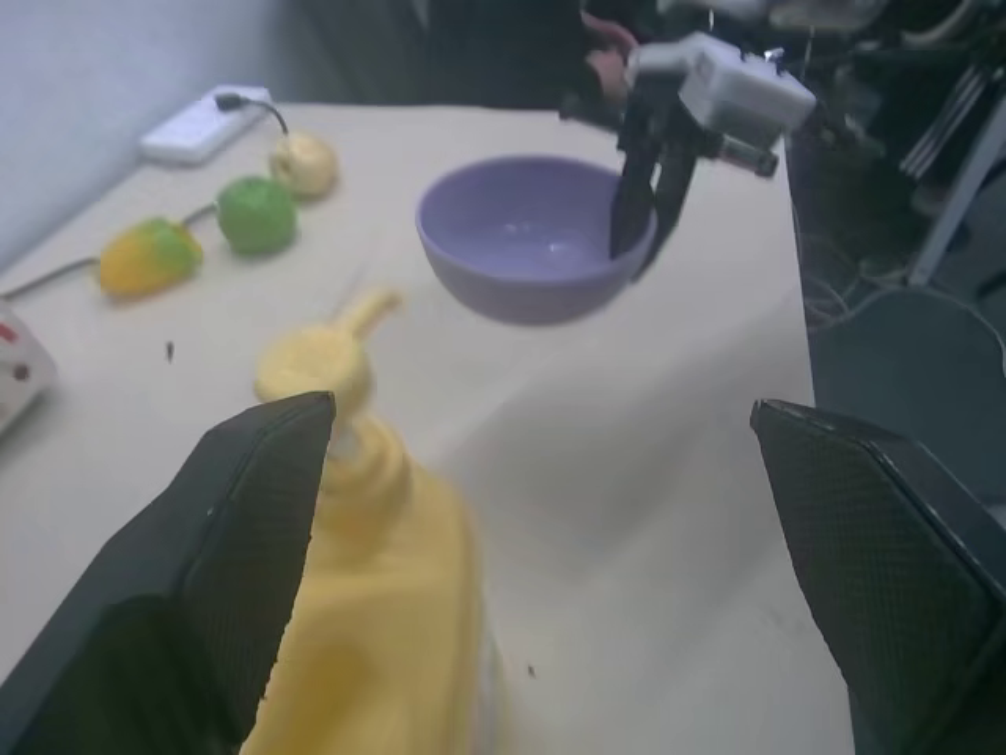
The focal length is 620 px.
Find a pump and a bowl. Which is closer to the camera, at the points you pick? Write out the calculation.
Pump: at (323, 362), depth: about 15.2 cm
Bowl: at (527, 236), depth: about 36.0 cm
Comparison: 15.2 < 36.0
Closer: pump
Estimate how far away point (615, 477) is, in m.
0.382
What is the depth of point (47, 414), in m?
0.453
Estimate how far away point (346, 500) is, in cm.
16.7
